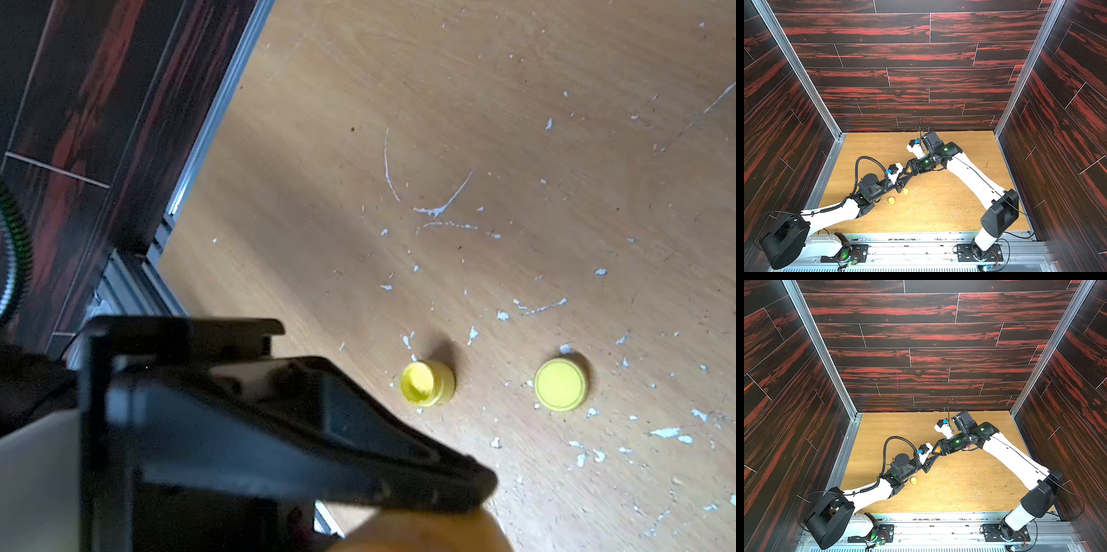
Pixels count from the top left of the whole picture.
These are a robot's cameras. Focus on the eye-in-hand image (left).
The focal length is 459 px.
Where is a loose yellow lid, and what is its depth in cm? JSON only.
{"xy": [560, 385], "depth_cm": 30.1}
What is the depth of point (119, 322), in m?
0.119
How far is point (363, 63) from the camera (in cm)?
42.6
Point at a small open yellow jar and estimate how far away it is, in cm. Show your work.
Position in the image: (427, 383)
Endpoints: (398, 388), (456, 378)
Size in the image = √((456 - 398)² + (388 - 378)²) = 59 px
True size ≈ 4.4 cm
Distance = focal length · true size / size in the image = 459 · 4.4 / 59 = 34.2 cm
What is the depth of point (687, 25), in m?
0.282
